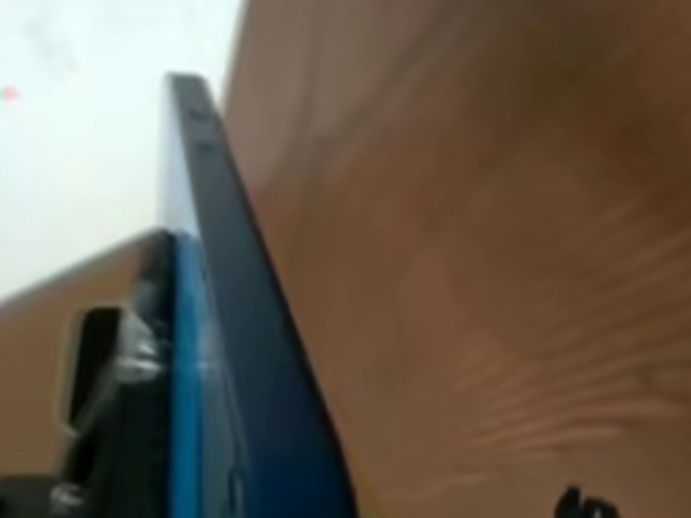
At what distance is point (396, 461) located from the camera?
2.423ft

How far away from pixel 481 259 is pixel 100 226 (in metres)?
0.441

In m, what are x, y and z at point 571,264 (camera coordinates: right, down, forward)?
(0.105, 0.003, 0.413)

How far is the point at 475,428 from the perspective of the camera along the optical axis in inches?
23.03

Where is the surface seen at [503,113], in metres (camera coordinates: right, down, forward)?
(0.072, -0.066, 0.406)

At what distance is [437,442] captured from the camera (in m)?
0.650

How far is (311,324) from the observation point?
2.509ft

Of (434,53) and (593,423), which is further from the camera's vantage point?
(593,423)

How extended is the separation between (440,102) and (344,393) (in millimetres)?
385

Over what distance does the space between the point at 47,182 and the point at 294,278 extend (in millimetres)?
209

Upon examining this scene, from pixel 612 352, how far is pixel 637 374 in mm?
15

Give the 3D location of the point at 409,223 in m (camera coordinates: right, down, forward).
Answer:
(0.038, -0.021, 0.529)

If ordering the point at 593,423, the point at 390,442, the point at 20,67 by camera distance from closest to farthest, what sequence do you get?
the point at 593,423
the point at 20,67
the point at 390,442

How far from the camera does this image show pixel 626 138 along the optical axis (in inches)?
13.63

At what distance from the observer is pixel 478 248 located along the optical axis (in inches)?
18.81

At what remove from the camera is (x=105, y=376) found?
0.758 feet

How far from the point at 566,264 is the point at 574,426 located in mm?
107

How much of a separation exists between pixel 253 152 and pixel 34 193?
0.559ft

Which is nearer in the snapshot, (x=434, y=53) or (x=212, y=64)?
(x=434, y=53)

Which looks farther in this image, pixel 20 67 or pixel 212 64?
pixel 212 64

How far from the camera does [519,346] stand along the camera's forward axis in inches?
19.23

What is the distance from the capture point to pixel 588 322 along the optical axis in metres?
0.423

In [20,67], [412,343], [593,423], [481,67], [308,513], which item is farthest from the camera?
[412,343]
